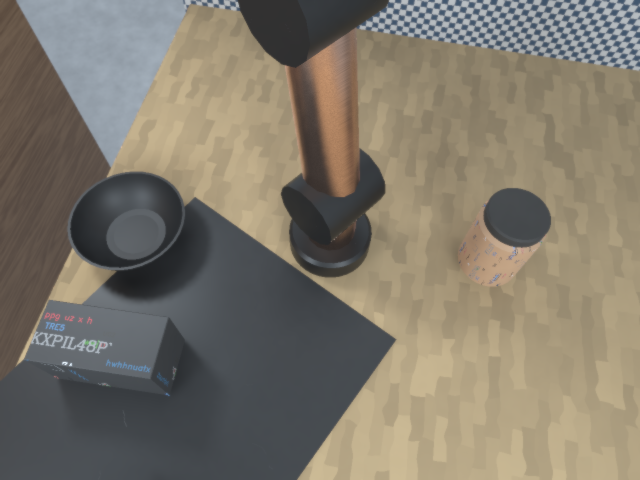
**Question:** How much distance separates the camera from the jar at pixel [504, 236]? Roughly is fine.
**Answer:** About 51cm.

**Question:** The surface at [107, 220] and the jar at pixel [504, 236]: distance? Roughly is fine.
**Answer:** About 46cm.

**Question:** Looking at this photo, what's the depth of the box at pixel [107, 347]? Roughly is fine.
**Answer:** About 49cm.

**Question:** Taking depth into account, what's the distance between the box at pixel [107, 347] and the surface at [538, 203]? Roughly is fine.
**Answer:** About 46cm.

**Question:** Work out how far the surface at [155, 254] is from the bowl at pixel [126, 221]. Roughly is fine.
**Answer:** About 7cm.

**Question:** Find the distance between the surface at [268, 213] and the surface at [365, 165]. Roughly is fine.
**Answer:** About 18cm.

